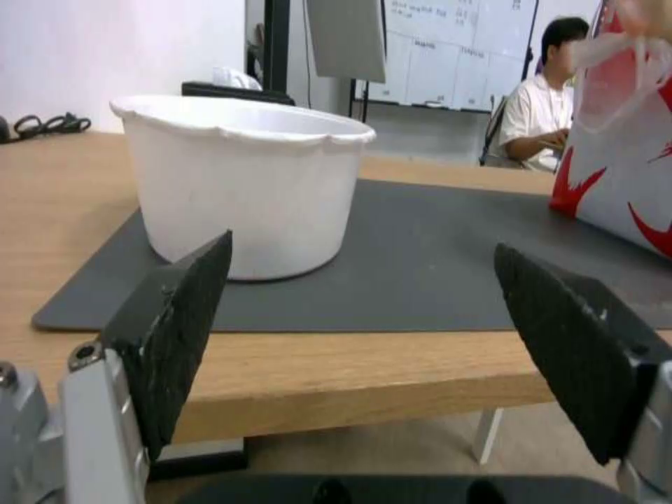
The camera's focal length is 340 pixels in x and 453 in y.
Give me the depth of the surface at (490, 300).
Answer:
0.315 m
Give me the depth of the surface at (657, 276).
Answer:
0.403 m
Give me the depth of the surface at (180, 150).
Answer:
0.234 m
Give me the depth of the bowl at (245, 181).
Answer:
0.248 m
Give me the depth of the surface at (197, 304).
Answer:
0.108 m
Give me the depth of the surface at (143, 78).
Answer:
0.715 m
